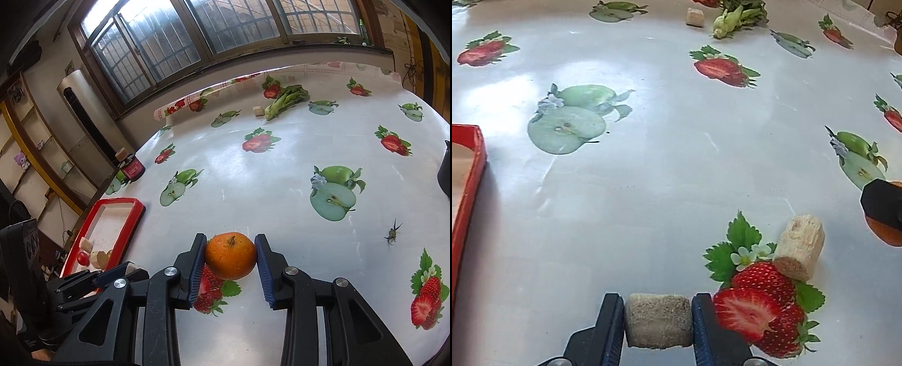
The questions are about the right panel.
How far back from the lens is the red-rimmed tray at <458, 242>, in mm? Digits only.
141
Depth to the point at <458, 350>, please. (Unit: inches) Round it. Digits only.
5
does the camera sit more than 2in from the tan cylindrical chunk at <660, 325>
yes
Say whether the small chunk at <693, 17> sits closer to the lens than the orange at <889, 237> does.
no
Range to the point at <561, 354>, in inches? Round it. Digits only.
5
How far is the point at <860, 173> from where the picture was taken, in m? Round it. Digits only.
0.28
